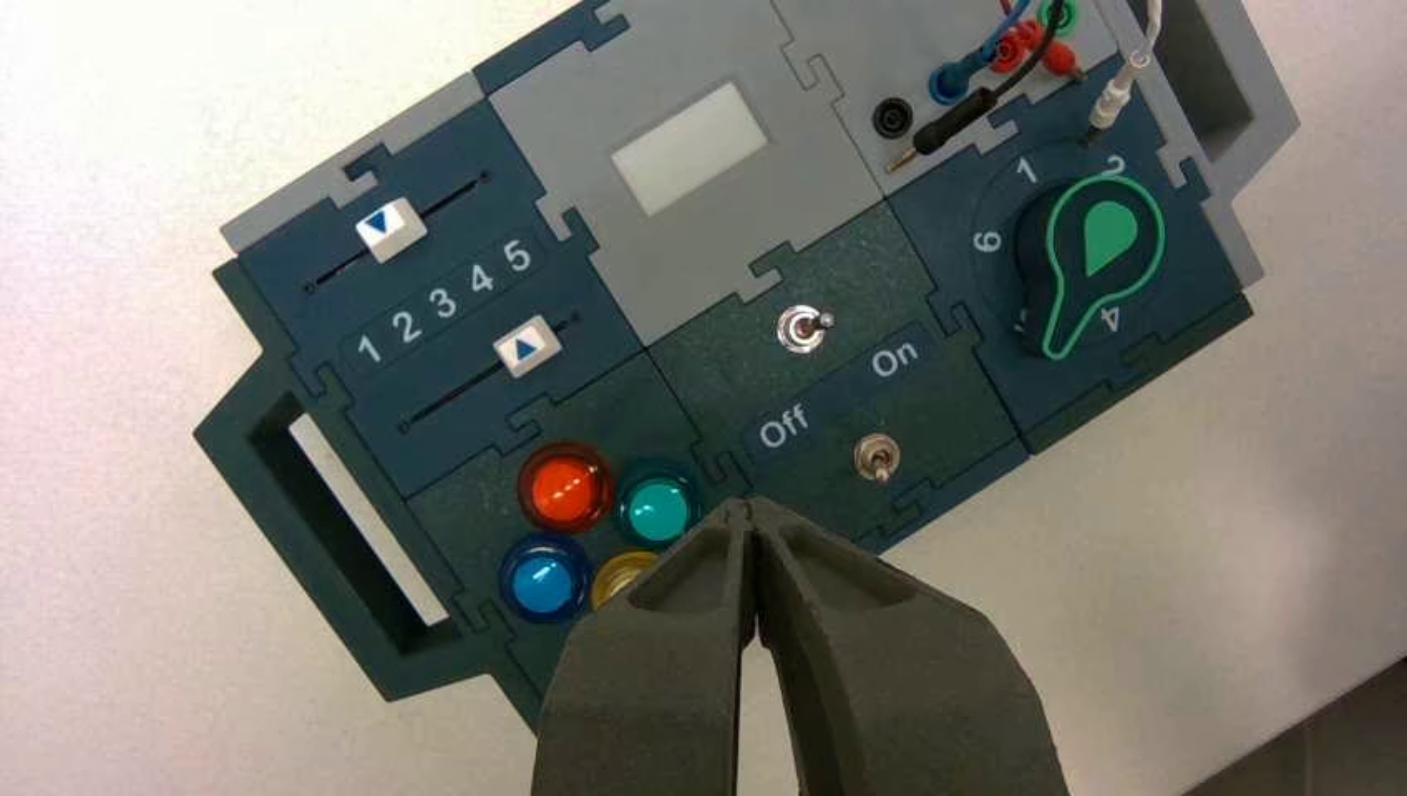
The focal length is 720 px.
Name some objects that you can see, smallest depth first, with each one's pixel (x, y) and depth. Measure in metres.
black probe plug: [981, 101], 0.218 m
blue gray task board: [641, 267], 0.248 m

